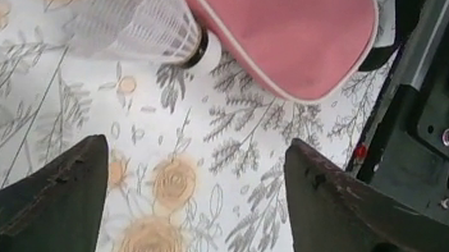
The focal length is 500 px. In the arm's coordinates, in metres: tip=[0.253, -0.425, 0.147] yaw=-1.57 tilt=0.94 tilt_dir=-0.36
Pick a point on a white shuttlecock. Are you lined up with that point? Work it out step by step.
White shuttlecock: pixel (136, 9)
Spot straight below the gripper: (87, 118)
Offset right in the image ≈ 0.006 m
Offset up in the image ≈ 0.052 m
Image right, in the arm's axes = (cos(yaw), sin(yaw)) = (cos(-1.57), sin(-1.57)) = (0.001, -1.000)
Image up, in the arm's axes = (-sin(yaw), cos(yaw)) = (1.000, 0.001)
Move = offset right * image right + offset up * image up = 0.006 * (0.001, -1.000) + 0.052 * (1.000, 0.001) = (0.052, -0.006) m
Goal = tip + move = (0.253, -0.425) + (0.052, -0.006) = (0.305, -0.431) m
Length of the move = sqrt(0.052^2 + (-0.006)^2) = 0.052 m
Lined up (within 0.02 m)? 0.052 >= 0.02, so no
